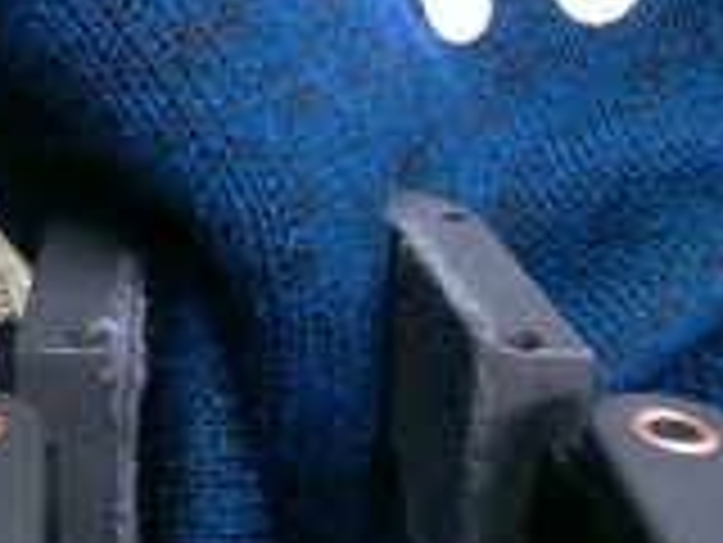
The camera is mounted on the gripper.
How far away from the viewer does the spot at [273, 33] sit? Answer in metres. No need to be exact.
0.09 m.
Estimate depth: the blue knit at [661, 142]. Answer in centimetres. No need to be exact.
13 cm.
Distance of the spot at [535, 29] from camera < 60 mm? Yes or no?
No.
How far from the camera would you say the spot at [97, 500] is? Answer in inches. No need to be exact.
3 in.
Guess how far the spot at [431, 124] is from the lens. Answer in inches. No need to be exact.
4 in.
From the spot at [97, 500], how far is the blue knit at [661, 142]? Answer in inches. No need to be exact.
3 in.
